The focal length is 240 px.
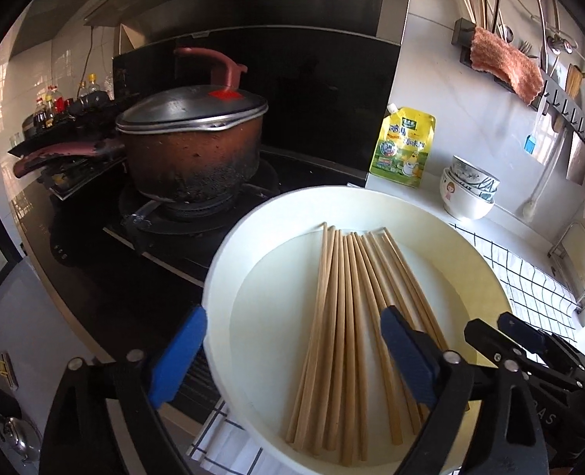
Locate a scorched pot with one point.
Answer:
(194, 153)

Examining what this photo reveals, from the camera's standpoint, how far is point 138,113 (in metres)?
0.190

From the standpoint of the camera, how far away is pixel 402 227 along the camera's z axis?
0.910 ft

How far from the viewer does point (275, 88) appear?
0.425 metres

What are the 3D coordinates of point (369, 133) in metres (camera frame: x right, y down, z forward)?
(0.151, -0.206, 0.421)

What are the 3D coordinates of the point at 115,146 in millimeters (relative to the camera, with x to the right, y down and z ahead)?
(-207, -107, 206)

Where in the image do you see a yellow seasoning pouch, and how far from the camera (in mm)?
[405,146], 455 mm

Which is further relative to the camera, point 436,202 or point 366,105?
point 436,202

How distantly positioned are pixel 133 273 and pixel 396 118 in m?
0.550

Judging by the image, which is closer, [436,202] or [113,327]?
[113,327]

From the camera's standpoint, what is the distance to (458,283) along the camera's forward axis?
23.6 cm

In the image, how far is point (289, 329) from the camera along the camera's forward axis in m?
0.190

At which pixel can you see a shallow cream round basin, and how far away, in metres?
(233, 254), 0.189 metres

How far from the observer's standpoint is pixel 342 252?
25.8cm

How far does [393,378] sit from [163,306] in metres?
0.228

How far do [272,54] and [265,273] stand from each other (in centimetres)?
43.7

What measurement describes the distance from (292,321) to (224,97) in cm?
23.4

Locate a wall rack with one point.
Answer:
[558,95]

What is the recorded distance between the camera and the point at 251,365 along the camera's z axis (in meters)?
0.162

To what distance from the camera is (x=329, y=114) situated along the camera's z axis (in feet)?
1.394

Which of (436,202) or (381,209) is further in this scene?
(436,202)
